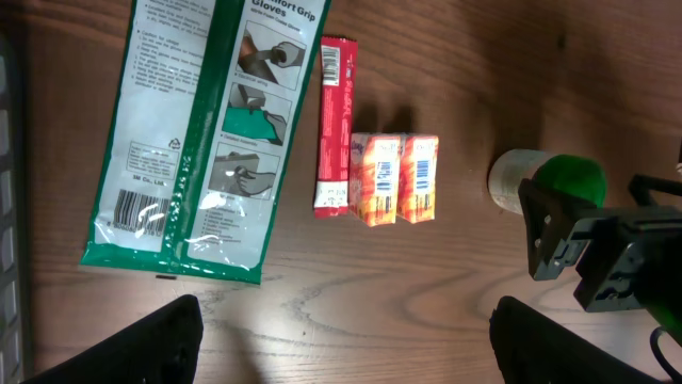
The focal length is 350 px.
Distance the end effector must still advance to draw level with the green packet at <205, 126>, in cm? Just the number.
19.1

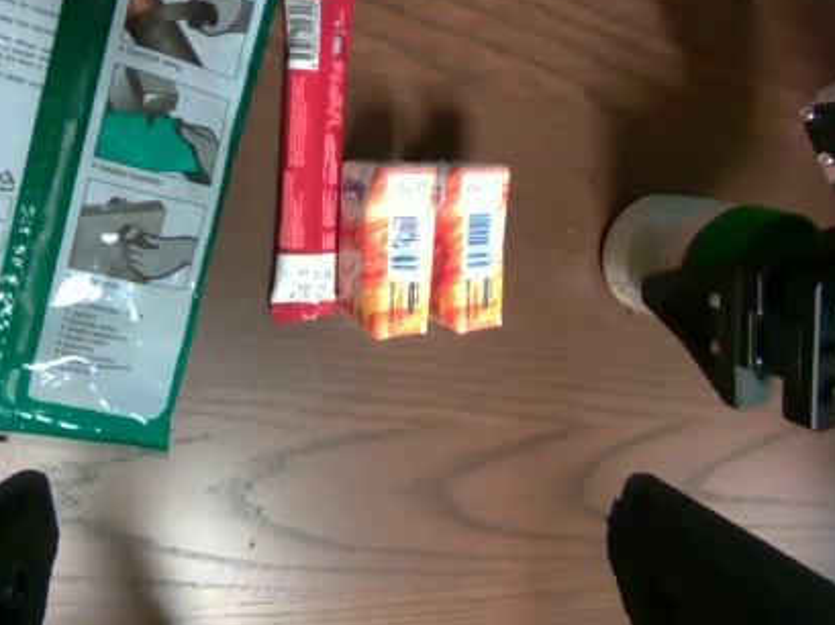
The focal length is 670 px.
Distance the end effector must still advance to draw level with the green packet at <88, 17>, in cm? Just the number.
20.8

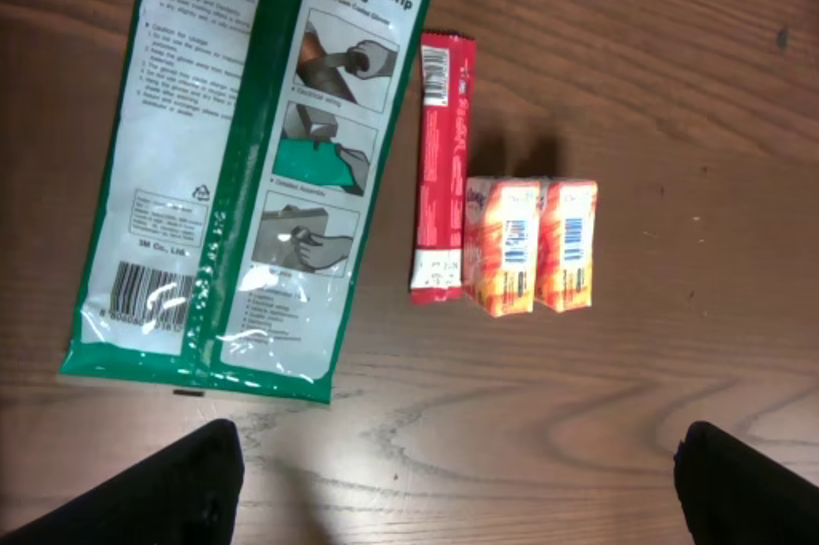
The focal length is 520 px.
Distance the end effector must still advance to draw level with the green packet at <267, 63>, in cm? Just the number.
20.8

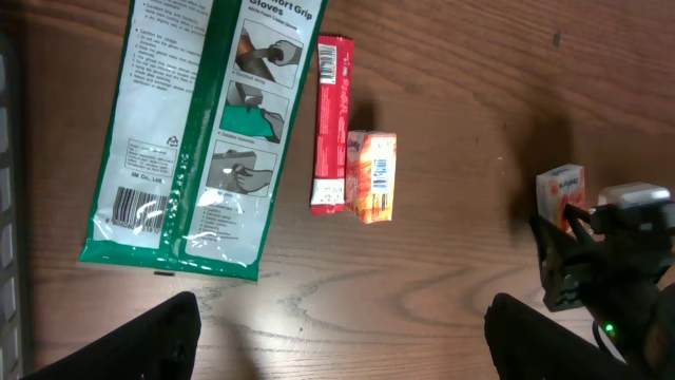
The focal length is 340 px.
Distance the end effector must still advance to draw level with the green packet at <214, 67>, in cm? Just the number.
20.4

